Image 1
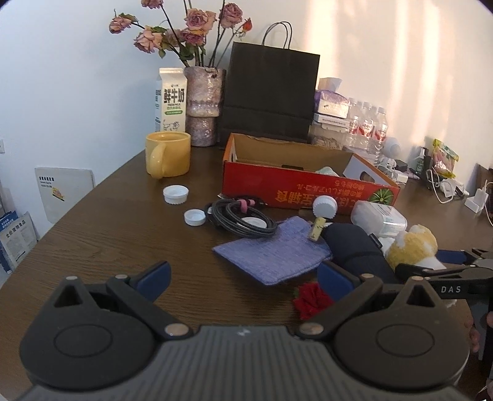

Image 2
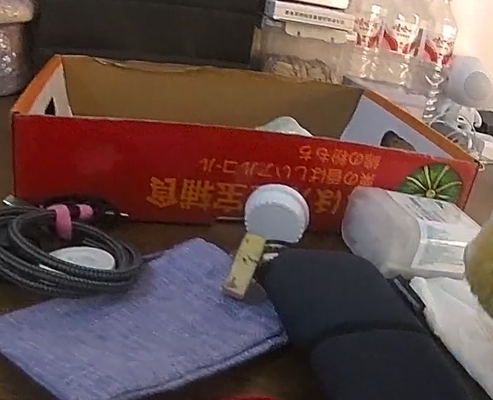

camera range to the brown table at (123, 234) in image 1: 274 millimetres.
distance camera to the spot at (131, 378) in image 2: 184 millimetres.
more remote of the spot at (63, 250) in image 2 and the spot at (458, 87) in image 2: The spot at (458, 87) in image 2.
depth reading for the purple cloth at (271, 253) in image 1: 268 millimetres.
